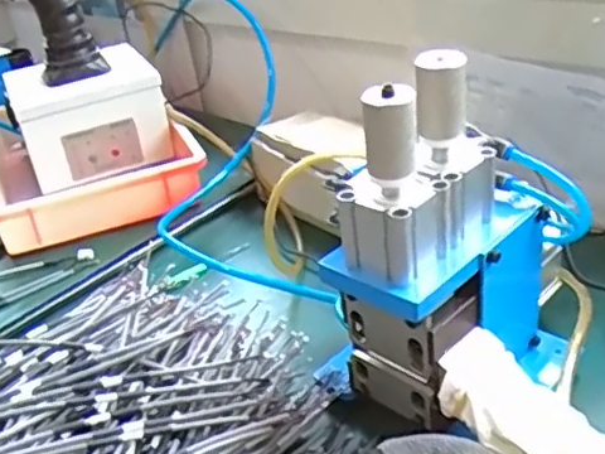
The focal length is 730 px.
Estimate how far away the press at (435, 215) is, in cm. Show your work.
Endpoints: (444, 48), (444, 426)
Physical size ~ 26.5 cm
Apparent size = 426 - 48 = 378 px
Distance from the camera = focal length * physical size / apparent size = 730 * 26.5 / 378 = 51.2 cm
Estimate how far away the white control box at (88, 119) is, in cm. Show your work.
Endpoints: (22, 135), (164, 95)
Physical size ~ 19.3 cm
Apparent size = sqrt((164 - 22)**2 + (135 - 95)**2) = 148 px
Distance from the camera = focal length * physical size / apparent size = 730 * 19.3 / 148 = 95.2 cm
